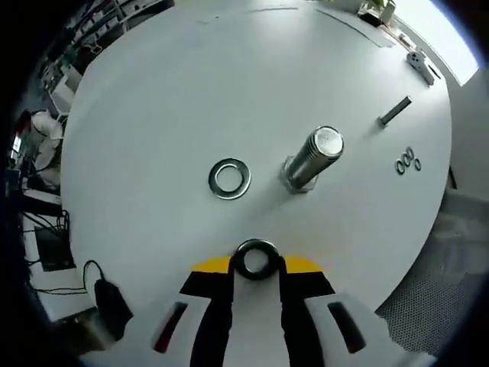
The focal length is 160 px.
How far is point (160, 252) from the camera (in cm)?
12.4
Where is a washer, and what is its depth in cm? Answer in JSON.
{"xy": [230, 162], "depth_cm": 13.9}
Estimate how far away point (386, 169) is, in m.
0.138
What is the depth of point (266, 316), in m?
0.112
